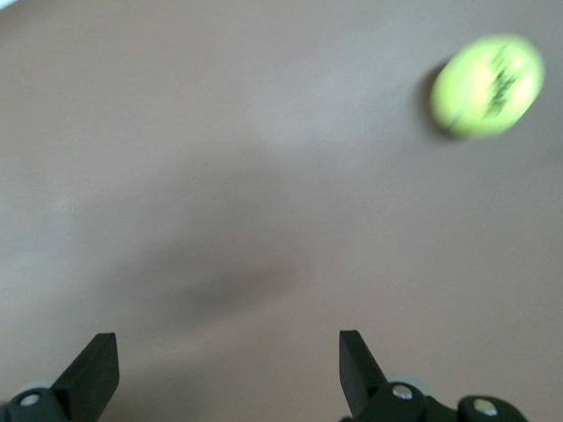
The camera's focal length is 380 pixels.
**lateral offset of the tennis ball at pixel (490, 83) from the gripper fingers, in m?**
0.179 m to the right

